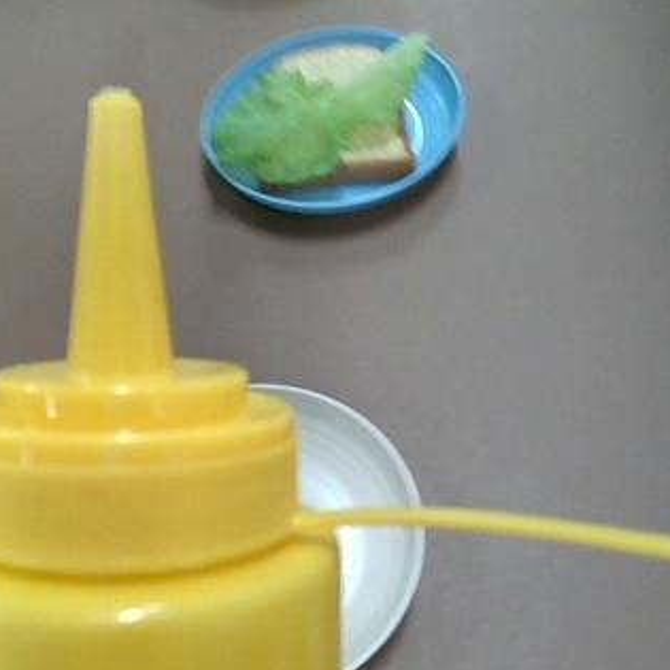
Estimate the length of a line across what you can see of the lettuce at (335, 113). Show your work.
True size ≈ 14.1 cm
Edges: (214, 144), (404, 96)
Size in pixels = sqrt((404 - 214)^2 + (144 - 96)^2) = 196 px
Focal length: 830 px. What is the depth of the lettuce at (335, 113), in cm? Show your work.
Depth = focal length * true size / size in pixels = 830 * 14.1 / 196 = 59.7 cm
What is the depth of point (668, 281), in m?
0.529
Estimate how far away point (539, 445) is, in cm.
49.0
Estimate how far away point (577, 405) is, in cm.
49.8
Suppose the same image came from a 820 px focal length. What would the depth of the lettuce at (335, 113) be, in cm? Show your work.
Depth = focal length * true size / size in pixels = 820 * 14.1 / 196 = 59.0 cm
